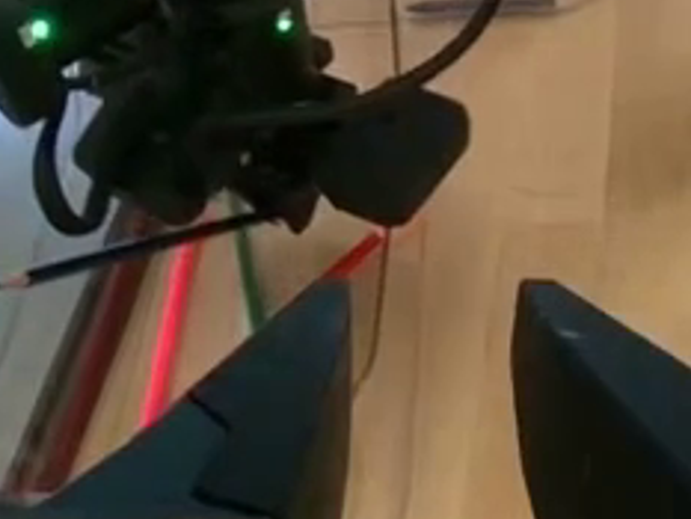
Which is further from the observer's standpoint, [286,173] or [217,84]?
[286,173]

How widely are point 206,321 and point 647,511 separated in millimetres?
433

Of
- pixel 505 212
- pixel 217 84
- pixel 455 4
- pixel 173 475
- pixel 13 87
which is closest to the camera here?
pixel 173 475

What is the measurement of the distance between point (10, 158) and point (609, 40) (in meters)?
1.761

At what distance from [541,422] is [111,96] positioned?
0.299 metres

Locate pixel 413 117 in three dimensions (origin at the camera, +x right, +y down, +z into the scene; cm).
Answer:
(2.8, -5.8, 38.5)

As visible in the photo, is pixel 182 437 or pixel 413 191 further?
pixel 413 191

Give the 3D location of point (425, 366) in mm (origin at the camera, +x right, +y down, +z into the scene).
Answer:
(36, 47, 442)

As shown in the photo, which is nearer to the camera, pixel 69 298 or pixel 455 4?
pixel 69 298

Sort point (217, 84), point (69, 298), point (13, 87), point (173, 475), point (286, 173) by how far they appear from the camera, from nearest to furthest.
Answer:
1. point (173, 475)
2. point (13, 87)
3. point (217, 84)
4. point (286, 173)
5. point (69, 298)

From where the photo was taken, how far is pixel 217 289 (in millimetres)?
502

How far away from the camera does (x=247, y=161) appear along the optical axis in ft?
1.284

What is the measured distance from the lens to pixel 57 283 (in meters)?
0.524

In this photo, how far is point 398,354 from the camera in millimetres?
449

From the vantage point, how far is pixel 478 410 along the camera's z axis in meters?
0.422

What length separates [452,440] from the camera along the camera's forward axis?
1.373 ft

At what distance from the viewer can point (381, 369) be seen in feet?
1.471

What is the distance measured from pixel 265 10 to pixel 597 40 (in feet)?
0.765

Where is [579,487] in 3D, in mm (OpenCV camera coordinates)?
(20, 19, 84)

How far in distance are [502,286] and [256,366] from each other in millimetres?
378

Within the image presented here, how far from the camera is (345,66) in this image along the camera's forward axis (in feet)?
1.865

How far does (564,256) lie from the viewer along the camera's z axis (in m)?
0.451

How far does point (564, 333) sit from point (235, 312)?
0.408 metres
